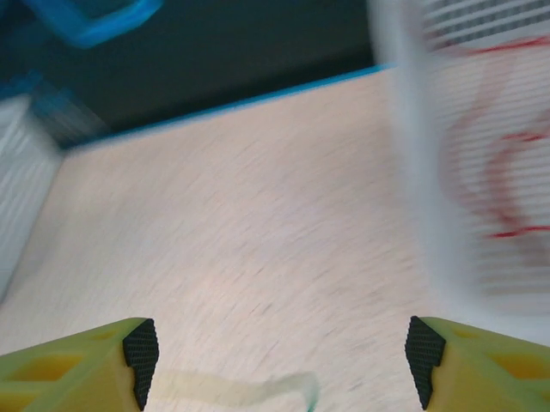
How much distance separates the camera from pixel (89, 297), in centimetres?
41.3

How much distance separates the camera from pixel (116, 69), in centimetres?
46.5

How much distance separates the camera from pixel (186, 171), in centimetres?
45.8

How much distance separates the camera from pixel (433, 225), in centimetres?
30.0

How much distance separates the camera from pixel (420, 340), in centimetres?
8.6

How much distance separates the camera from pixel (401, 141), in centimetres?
35.2

